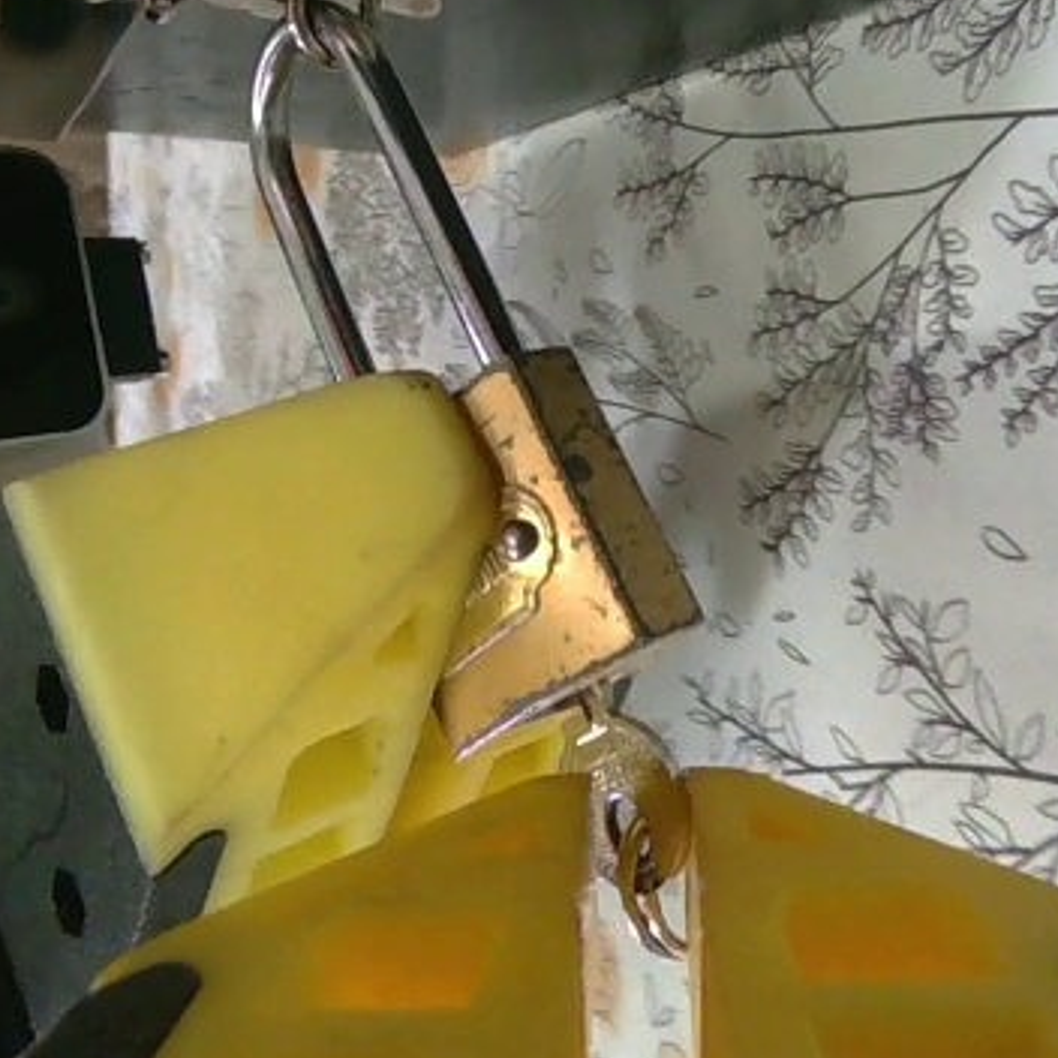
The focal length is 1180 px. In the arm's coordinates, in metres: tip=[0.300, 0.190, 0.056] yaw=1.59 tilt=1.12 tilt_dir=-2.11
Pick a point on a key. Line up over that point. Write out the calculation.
Key: pixel (638, 831)
Going straight down, the gripper lands at: (1023, 752)
Error right in the image ≈ 0.006 m, after correcting for the viewing angle (in raw pixels, the point is left of the landing spot)
Error up in the image ≈ 0.002 m
Image right, in the arm's axes = (cos(yaw), sin(yaw)) = (cos(1.59), sin(1.59)) = (-0.019, 1.000)
Image up, in the arm's axes = (-sin(yaw), cos(yaw)) = (-1.000, -0.019)
Move = error right × image right + error up × image up = 0.006 × (-0.019, 1.000) + 0.002 × (-1.000, -0.019) = (-0.002, 0.006) m
New position = tip + move = (0.300, 0.190) + (-0.002, 0.006) = (0.298, 0.196) m
Distance to move = √((-0.002)² + 0.006²) = 0.006 m
Lined up to begin with (within 0.02 m)? 0.006 < 0.02, so yes
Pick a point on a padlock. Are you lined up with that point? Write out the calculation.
Padlock: pixel (578, 524)
Going straight down, the gripper lands at: (1023, 752)
Error right in the image ≈ 0.001 m
Error up in the image ≈ 0.024 m
Image right, in the arm's axes = (cos(yaw), sin(yaw)) = (cos(1.59), sin(1.59)) = (-0.019, 1.000)
Image up, in the arm's axes = (-sin(yaw), cos(yaw)) = (-1.000, -0.019)
Move = error right × image right + error up × image up = 0.001 × (-0.019, 1.000) + 0.024 × (-1.000, -0.019) = (-0.024, 0.001) m
New position = tip + move = (0.300, 0.190) + (-0.024, 0.001) = (0.276, 0.191) m
Distance to move = √((-0.024)² + 0.001²) = 0.024 m
Lined up (within 0.02 m)? 0.024 ≥ 0.02, so no
